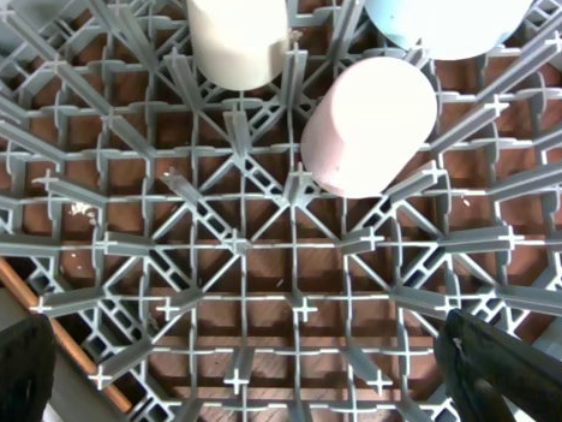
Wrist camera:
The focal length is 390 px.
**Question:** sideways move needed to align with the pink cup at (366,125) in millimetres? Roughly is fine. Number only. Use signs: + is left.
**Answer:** -66

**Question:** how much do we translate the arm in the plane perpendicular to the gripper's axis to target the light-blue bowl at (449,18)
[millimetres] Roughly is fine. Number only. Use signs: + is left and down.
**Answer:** (-131, -76)

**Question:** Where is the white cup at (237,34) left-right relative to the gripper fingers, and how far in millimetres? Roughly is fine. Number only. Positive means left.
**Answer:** 3

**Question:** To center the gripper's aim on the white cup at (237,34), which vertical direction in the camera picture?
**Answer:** up

